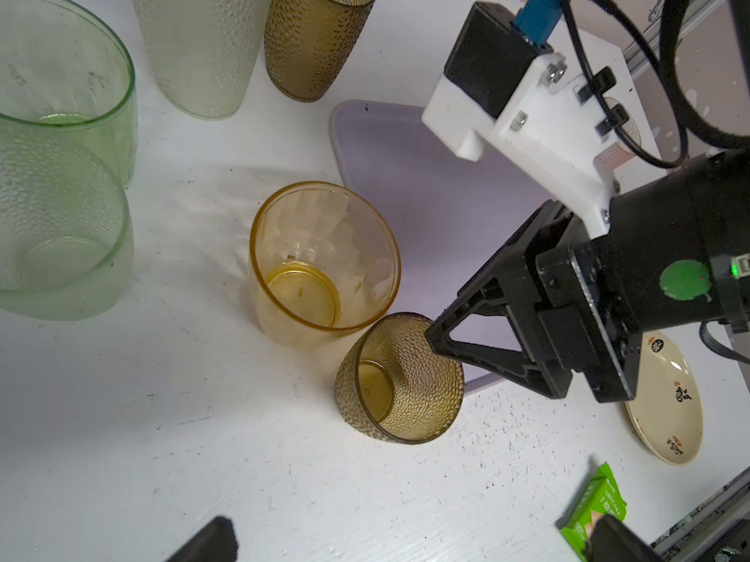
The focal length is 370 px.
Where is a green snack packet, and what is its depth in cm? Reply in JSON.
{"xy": [602, 502], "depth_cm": 35.1}
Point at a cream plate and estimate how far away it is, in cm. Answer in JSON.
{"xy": [664, 410], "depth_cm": 46.0}
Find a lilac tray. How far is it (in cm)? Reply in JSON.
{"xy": [426, 207], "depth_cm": 36.4}
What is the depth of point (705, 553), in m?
0.419
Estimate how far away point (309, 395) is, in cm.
26.7
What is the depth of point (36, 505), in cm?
18.9
